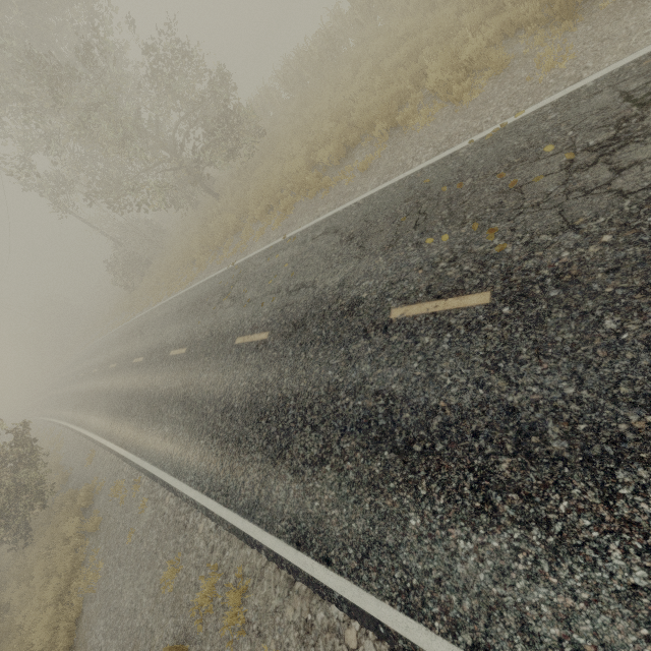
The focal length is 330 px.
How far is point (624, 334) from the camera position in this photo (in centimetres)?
300

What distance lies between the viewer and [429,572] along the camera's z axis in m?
3.26

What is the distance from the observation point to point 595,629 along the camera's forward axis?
2.37 meters

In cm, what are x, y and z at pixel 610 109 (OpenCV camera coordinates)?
(373, -282, 425)

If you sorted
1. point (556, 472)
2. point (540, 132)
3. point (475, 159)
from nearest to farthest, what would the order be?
1. point (556, 472)
2. point (540, 132)
3. point (475, 159)

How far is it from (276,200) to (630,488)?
12472 mm

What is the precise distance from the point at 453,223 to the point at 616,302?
2.62 meters

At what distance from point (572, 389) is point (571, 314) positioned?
80cm

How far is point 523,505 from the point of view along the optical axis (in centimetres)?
296

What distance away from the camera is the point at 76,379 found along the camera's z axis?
86.1 feet

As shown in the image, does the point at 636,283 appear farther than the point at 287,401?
No

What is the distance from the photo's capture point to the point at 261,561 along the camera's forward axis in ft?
16.3

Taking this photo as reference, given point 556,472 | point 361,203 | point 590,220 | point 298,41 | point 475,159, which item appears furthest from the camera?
point 298,41

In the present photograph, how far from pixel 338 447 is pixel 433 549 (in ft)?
5.80

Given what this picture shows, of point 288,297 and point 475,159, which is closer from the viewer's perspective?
point 475,159

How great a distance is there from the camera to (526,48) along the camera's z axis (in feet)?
21.2

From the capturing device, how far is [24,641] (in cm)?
834

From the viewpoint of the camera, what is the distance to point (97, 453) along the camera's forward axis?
13758mm

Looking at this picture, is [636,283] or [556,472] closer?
[556,472]

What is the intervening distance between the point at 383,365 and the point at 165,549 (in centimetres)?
642

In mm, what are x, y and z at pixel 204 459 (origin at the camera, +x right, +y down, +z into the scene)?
(-2666, 2958, 7199)

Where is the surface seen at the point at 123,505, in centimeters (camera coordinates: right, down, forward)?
(-592, 526, 954)

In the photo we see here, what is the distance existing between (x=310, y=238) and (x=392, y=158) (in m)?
2.83
